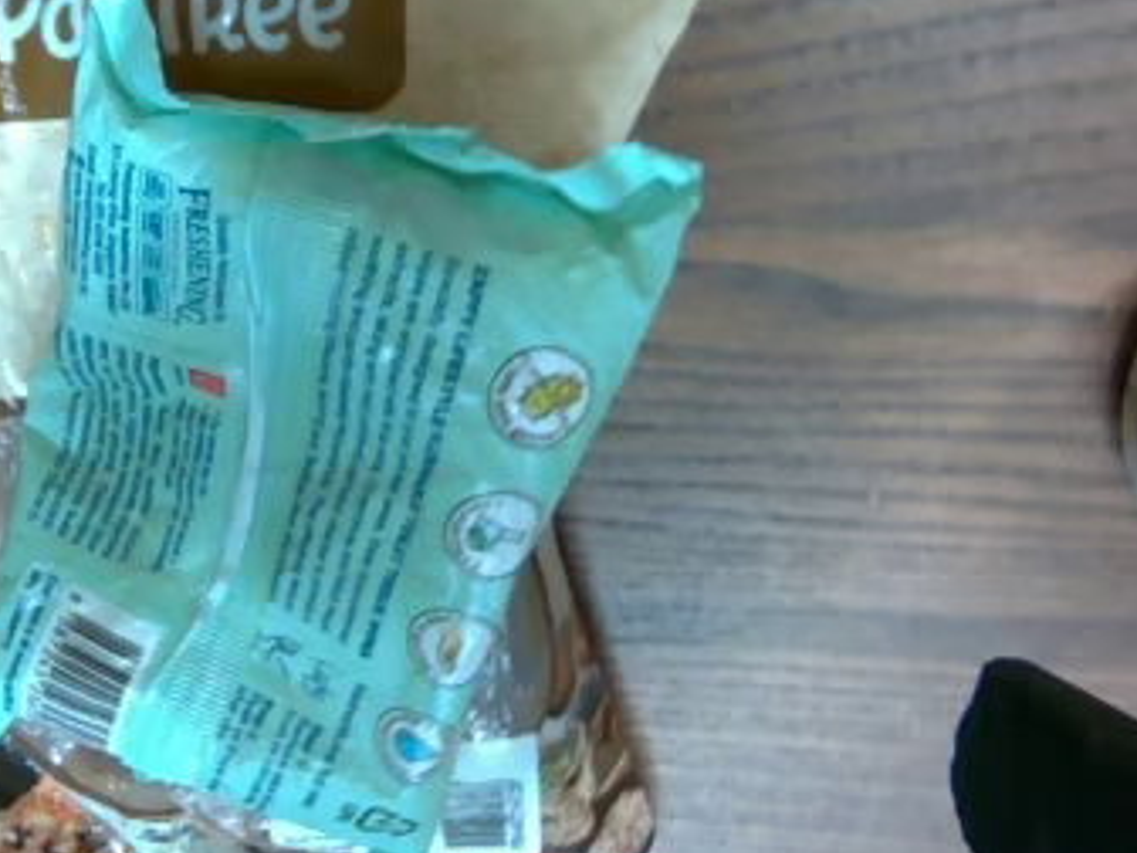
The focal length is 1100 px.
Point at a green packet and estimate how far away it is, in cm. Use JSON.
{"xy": [363, 296], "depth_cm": 12.8}
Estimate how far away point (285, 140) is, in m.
0.128
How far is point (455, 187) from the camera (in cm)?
12.6
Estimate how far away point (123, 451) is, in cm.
15.1
